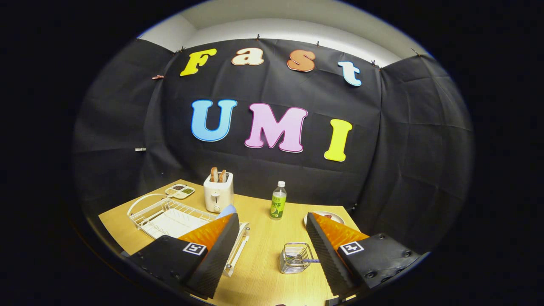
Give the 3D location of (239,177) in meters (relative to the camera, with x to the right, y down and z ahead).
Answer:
(-0.224, 0.131, 0.818)

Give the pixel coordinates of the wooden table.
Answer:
(263, 272)

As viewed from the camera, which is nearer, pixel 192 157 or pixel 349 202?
pixel 192 157

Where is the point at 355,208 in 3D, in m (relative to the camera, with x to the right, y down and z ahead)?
(0.626, 0.457, 0.908)

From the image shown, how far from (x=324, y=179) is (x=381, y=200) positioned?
17.82 inches

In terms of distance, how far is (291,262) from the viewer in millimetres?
312

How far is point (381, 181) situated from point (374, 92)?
0.77m

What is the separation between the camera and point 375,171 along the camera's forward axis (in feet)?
2.66

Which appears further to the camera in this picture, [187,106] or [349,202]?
[349,202]

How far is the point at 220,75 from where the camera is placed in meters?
0.71

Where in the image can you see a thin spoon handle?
[311,260]

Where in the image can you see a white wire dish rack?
(170,216)

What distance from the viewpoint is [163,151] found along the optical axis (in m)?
0.77

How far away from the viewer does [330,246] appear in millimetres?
74

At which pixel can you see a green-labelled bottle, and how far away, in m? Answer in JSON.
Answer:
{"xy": [278, 200], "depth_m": 0.541}

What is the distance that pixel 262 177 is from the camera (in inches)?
32.32

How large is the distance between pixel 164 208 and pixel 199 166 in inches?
16.29

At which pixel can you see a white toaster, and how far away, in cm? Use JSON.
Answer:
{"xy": [218, 193], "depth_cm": 51.3}

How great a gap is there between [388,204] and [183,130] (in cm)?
144.2

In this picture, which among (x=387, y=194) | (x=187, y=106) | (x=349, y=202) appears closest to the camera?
(x=387, y=194)

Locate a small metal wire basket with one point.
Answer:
(294, 257)

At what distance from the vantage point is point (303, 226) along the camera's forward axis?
0.53 metres

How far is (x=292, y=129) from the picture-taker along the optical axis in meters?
0.78
